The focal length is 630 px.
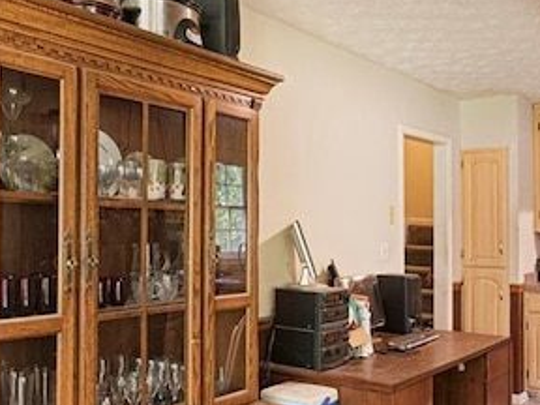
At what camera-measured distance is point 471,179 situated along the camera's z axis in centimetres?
518

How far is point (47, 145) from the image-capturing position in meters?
2.05

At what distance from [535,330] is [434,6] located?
10.2ft

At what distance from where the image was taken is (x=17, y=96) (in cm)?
198

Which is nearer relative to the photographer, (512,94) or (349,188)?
(349,188)

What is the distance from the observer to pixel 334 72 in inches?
149

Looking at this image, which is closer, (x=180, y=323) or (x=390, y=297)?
(x=180, y=323)

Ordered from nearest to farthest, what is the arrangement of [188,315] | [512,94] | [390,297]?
[188,315]
[390,297]
[512,94]

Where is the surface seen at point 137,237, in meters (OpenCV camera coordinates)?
(-0.47, 0.13, 2.33)

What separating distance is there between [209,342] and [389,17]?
189cm

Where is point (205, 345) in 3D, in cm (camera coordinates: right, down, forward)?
(-24, 55, 245)

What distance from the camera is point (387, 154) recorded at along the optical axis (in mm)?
4223

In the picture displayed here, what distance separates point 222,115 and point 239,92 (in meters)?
0.13

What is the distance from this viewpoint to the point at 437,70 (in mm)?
4307

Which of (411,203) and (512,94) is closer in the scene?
(512,94)

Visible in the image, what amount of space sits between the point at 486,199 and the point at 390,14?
2.42 meters

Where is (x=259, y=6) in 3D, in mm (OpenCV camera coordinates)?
(-44, -961, 3155)

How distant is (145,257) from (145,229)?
0.10 meters

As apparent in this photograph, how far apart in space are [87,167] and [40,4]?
0.50 meters

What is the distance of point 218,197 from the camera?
8.65ft

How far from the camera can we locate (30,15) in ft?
6.33

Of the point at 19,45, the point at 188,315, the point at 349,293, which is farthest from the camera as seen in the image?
the point at 349,293

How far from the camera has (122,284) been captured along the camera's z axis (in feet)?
7.48
